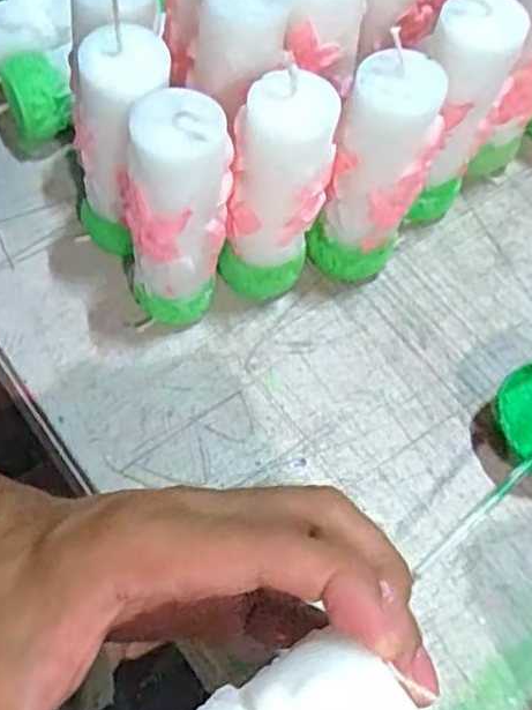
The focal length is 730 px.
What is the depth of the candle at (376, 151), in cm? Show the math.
Endpoints: (411, 50), (347, 282)
Physical size ≈ 11.0 cm
Size in the image = √((411 − 347)² + (282 − 50)²) = 241 px
Depth = focal length × physical size / size in the image = 730 × 11.0 / 241 = 33.3 cm
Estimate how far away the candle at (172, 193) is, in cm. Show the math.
Endpoints: (178, 88), (178, 326)
Physical size ≈ 10.3 cm
Size in the image = 326 − 88 = 238 px
Depth = focal length × physical size / size in the image = 730 × 10.3 / 238 = 31.6 cm
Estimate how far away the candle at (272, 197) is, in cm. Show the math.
Endpoints: (294, 65), (264, 299)
Physical size ≈ 10.4 cm
Size in the image = √((294 − 264)² + (299 − 65)²) = 236 px
Depth = focal length × physical size / size in the image = 730 × 10.4 / 236 = 32.2 cm
